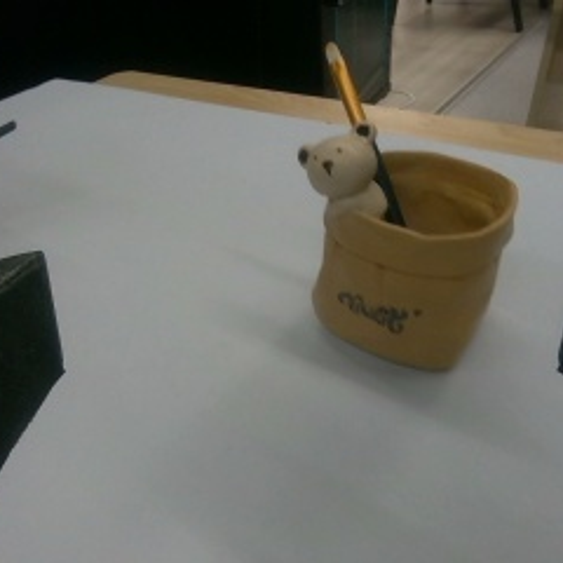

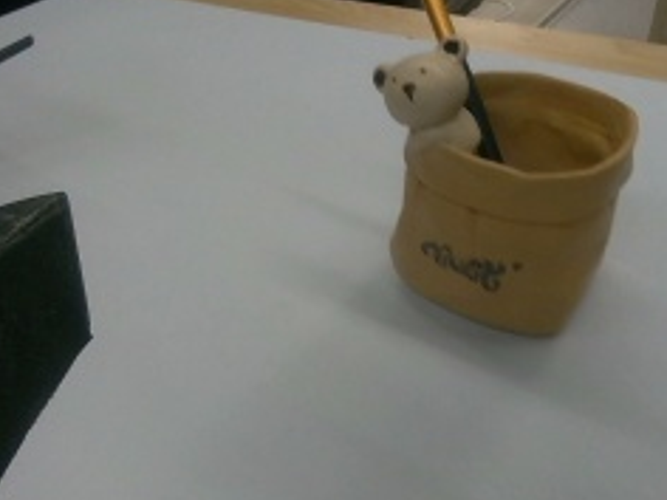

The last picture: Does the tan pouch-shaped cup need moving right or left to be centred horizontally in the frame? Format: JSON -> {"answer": "left"}
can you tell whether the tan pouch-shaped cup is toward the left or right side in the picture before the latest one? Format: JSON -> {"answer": "right"}
